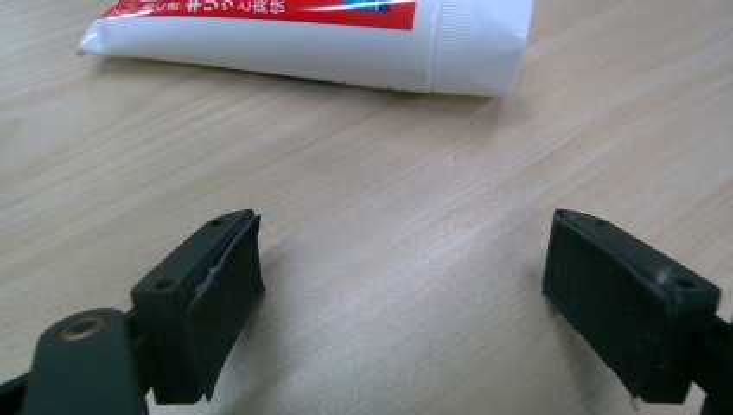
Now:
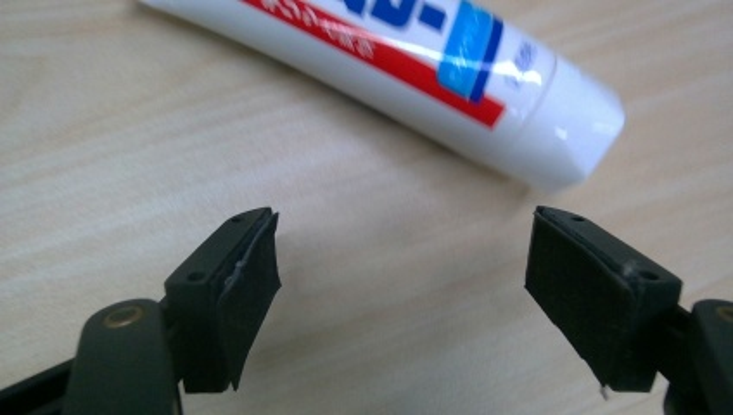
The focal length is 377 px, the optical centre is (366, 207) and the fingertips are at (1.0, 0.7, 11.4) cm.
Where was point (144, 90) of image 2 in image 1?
[103, 122]
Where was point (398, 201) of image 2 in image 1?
[360, 154]
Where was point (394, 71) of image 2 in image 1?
[306, 16]
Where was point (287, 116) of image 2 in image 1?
[237, 111]
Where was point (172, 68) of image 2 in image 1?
[128, 101]
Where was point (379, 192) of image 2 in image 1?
[338, 151]
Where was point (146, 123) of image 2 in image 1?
[105, 146]
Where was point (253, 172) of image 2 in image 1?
[209, 161]
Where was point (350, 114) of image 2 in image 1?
[298, 97]
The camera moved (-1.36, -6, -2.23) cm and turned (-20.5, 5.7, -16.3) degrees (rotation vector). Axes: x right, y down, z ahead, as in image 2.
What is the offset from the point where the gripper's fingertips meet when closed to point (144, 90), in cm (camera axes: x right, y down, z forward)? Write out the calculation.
In image 1: (103, 122)
Lens distortion: small
Corrected for the turn = (103, 122) rotated by (20.5, -5.7, 16.3) degrees = (43, -162)
Parallax in y = -162 - 90 = -252 px
Pixels from centre = -162 - 207 = -369 px
Depth = (focal length · move down - pixels from centre · move ahead) / parallax = (377 · (-6) - (-369) · (-2.23)) / (-252) = (-2262 - 822.87) / (-252) = -3084.87 / (-252) = 12.2 cm
Right of the camera = (x - centre x) · depth / focal length = (144 - 366) · 12.2 / 377 = -7.2 cm
Down from the camera = (y - centre y) · depth / focal length = (90 - 207) · 12.2 / 377 = -3.8 cm
From the fingertips = (right, down, depth) - fingertips = (-7.2, -3.8, 12.2) - (1.0, 0.7, 11.4) = (-8.2, -4.5, 0.8) cm
Is that point where the fingertips would close? no
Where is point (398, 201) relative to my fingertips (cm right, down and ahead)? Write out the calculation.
In image 1: (360, 154)
Lens distortion: small
Corrected for the turn = (360, 154) rotated by (20.5, -5.7, 16.3) degrees = (357, -2)
Parallax in y = -2 - 201 = -203 px
Pixels from centre = -2 - 207 = -209 px
Depth = (focal length · move down - pixels from centre · move ahead) / parallax = (377 · (-6) - (-209) · (-2.23)) / (-203) = (-2262 - 466.07) / (-203) = -2728.07 / (-203) = 13.4 cm
Right of the camera = (x - centre x) · depth / focal length = (398 - 366) · 13.4 / 377 = 1.1 cm
Down from the camera = (y - centre y) · depth / focal length = (201 - 207) · 13.4 / 377 = -0.2 cm
From the fingertips = (right, down, depth) - fingertips = (1.1, -0.2, 13.4) - (1.0, 0.7, 11.4) = (0.1, -0.9, 2.0) cm
Is that point where the fingertips would close? no
